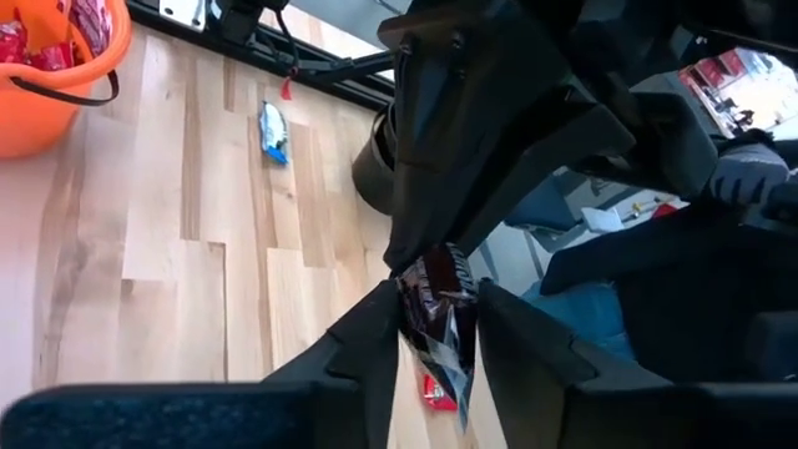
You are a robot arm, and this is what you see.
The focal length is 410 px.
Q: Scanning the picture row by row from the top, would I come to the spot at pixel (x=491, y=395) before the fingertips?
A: no
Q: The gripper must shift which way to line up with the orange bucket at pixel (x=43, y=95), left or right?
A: left
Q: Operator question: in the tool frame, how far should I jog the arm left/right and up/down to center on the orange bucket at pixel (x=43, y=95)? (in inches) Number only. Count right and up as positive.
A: -9.4, 1.9
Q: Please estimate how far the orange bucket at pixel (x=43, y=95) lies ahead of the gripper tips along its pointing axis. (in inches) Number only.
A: 6.6
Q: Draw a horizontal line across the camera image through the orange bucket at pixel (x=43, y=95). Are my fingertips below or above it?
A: below
